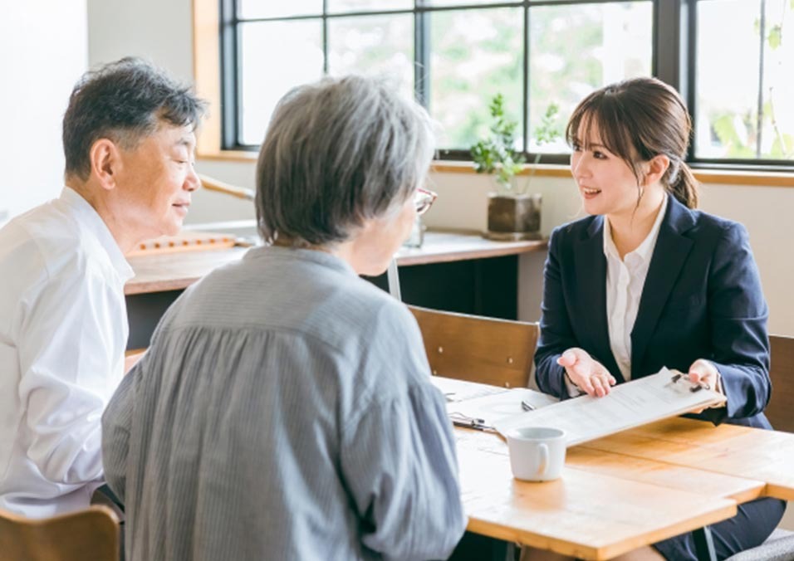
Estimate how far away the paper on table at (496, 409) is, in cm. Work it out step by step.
Edge pixels: (450, 418), (550, 396)
True size parallel to the image plane ~ 19.3 cm
Size in the image = sqrt((550 - 450)**2 + (418 - 396)**2) = 102 px
Focal length ~ 1200 px
Depth = focal length * true size / size in the image = 1200 * 19.3 / 102 = 227.1 cm
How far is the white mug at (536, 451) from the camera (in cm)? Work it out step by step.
Edge pixels: (508, 453), (566, 453)
True size parallel to the image plane ~ 8.5 cm
Size in the image = 566 - 508 = 58 px
Depth = focal length * true size / size in the image = 1200 * 8.5 / 58 = 175.9 cm
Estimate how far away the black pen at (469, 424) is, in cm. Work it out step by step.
Edge pixels: (451, 420), (486, 427)
True size parallel to the image plane ~ 6.3 cm
Size in the image = sqrt((486 - 451)**2 + (427 - 420)**2) = 36 px
Depth = focal length * true size / size in the image = 1200 * 6.3 / 36 = 210.0 cm
